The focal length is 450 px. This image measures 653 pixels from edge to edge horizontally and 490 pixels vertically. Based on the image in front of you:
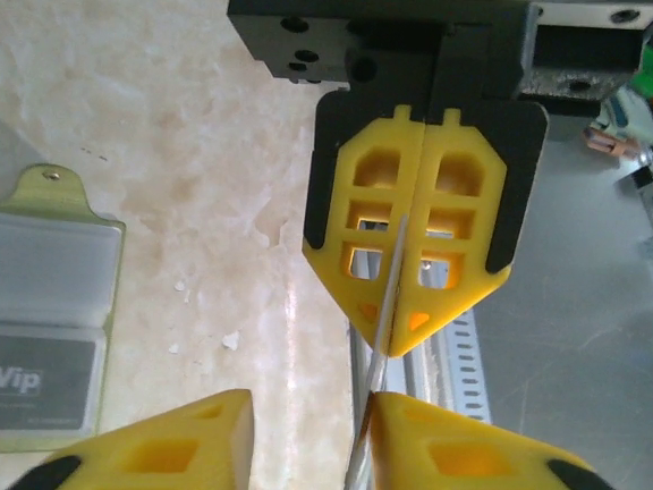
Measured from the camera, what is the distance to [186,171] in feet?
1.23

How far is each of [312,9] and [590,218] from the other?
24.54 inches

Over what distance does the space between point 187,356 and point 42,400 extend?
0.304ft

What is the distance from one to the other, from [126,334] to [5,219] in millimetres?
112

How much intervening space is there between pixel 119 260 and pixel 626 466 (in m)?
0.52

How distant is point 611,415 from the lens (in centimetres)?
47.6

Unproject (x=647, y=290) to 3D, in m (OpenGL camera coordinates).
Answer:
(0.425, -0.061, -0.601)

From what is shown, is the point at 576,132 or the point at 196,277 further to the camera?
the point at 196,277

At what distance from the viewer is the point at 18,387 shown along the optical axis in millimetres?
256

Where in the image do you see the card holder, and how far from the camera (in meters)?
(32, 259), 0.287 meters

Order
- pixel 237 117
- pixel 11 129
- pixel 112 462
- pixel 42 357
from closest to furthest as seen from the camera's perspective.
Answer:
pixel 112 462 → pixel 42 357 → pixel 11 129 → pixel 237 117

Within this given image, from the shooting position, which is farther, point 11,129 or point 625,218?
point 625,218

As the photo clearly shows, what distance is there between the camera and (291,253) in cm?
38.9

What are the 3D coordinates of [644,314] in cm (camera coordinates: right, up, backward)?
(40.4, -8.9, -57.6)

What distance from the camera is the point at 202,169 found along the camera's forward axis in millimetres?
383

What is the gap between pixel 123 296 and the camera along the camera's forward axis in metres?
0.31

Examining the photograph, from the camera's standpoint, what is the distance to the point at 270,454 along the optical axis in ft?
1.03

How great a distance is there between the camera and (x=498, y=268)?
0.356 feet
